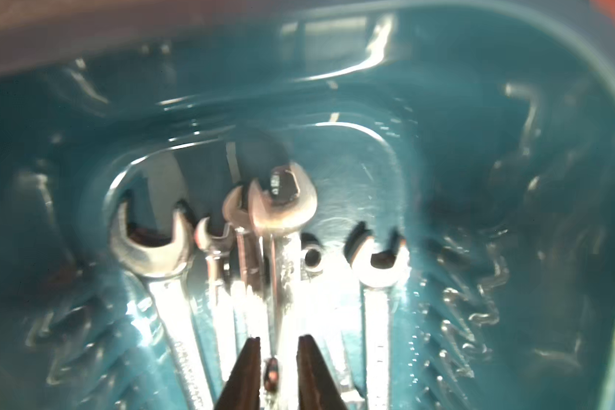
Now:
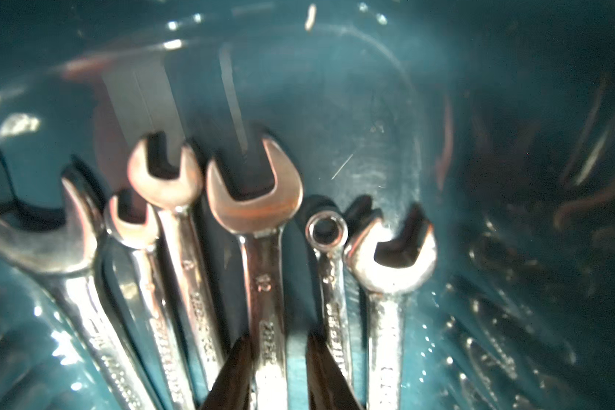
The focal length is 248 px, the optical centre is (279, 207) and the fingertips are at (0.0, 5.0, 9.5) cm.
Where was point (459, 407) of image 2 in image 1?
[442, 378]
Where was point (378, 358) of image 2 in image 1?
[373, 339]
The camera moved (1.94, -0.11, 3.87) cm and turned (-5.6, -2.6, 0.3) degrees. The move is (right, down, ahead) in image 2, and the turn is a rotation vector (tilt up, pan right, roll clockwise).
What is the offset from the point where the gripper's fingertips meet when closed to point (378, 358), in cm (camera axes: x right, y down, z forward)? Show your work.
Match in image 1: (373, 339)
Lens distortion: small
Without the rotation = (373, 339) rotated by (5.6, 2.6, -0.3) degrees = (382, 311)
Shift in y = 311 - 358 = -47 px
Pixels from centre = 311 - 207 = 104 px
Depth = (focal length * move down - pixels from centre * move ahead) / shift = (248 * (-0.11) - 104 * 3.87) / (-47) = (-27.28 - 402.48) / (-47) = -429.76 / (-47) = 9.1 cm
Right of the camera ~ 3.6 cm
Down from the camera ~ 5.2 cm
Offset = (right, down, depth) - fingertips = (3.6, 5.2, 9.1) - (0.0, 5.0, 9.5) = (3.6, 0.2, -0.4) cm
Between the fingers? maybe
